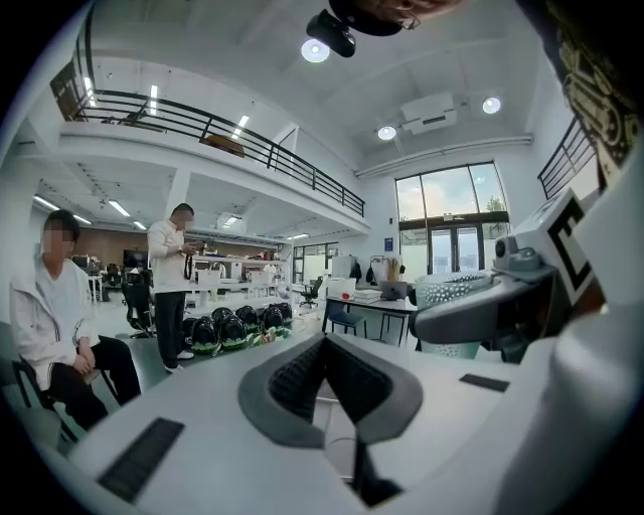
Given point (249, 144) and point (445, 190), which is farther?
point (445, 190)

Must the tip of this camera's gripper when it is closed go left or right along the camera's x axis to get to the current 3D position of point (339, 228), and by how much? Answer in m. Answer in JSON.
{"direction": "right", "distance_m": 0.531}

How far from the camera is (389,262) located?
452.0 cm

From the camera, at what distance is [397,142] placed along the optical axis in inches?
147.33

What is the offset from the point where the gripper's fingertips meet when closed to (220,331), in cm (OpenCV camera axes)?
(-124.0, 81.0, 141.6)

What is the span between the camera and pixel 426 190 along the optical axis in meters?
4.24

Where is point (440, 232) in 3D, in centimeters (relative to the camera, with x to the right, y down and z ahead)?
(358.5, -82.9, 398.3)

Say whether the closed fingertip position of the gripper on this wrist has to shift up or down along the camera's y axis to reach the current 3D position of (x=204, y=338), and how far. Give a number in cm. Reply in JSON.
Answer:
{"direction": "down", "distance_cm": 81.9}

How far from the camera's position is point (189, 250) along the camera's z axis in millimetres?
1090

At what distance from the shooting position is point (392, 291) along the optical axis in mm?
1607

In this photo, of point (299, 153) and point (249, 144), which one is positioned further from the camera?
point (299, 153)

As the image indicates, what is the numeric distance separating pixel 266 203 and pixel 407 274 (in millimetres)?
4499

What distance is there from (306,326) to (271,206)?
2667 millimetres

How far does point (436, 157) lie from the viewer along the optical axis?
3.67m

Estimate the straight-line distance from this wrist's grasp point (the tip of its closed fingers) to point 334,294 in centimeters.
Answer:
165.9

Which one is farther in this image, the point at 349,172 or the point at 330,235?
the point at 330,235

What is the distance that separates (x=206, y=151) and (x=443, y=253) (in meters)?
5.98

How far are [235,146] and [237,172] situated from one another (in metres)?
0.80

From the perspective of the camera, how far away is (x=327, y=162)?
4160 mm

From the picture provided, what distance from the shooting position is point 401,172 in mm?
4641

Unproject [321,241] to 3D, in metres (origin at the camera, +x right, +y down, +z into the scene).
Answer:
(-0.089, -0.755, 6.401)

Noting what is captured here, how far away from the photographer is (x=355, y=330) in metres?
1.68

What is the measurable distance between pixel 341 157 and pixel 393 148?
6.523 ft

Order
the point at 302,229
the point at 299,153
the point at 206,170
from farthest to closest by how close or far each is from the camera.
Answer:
the point at 302,229
the point at 299,153
the point at 206,170

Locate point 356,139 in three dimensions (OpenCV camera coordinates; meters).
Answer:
(1.146, -4.183, 4.407)

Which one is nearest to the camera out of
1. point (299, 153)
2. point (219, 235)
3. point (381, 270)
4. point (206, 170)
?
point (206, 170)

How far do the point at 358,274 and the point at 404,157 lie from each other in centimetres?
417.2
